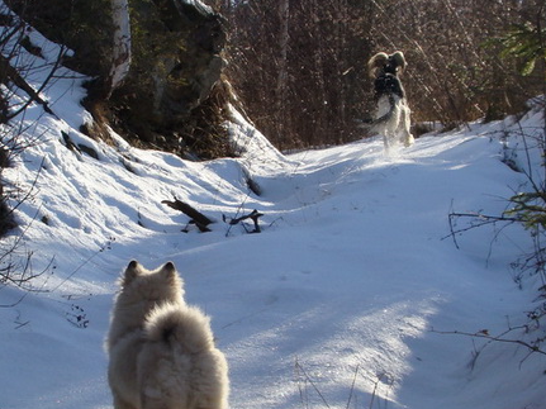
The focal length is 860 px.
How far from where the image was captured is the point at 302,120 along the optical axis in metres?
30.2

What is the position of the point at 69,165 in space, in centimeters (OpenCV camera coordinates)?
(-277, -53, 1169)

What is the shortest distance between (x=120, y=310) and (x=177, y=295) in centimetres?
39

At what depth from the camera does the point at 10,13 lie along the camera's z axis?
20.6 feet

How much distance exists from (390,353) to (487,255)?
4.21 meters

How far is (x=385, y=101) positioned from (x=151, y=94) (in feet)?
17.4

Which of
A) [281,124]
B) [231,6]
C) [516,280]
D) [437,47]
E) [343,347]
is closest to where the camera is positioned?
[343,347]

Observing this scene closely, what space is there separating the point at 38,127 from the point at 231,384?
6827 mm

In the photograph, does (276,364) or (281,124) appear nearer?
(276,364)

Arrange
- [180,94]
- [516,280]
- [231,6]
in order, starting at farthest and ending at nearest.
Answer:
1. [231,6]
2. [180,94]
3. [516,280]

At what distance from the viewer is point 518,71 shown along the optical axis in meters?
5.19

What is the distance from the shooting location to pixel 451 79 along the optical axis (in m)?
19.9

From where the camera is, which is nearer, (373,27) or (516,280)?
(516,280)

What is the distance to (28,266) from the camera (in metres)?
8.15

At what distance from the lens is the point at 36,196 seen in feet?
33.5

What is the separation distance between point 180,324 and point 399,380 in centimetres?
251

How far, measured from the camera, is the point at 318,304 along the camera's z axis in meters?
8.10

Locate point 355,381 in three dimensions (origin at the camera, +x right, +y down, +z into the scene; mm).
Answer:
(605, 1306, 6287)

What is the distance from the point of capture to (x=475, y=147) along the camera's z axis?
16546mm

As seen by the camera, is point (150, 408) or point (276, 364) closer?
point (150, 408)

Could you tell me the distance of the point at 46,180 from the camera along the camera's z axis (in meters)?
10.9

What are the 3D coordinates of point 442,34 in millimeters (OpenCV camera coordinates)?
(4443, -4434, 22818)

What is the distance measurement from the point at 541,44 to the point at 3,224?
21.1 ft
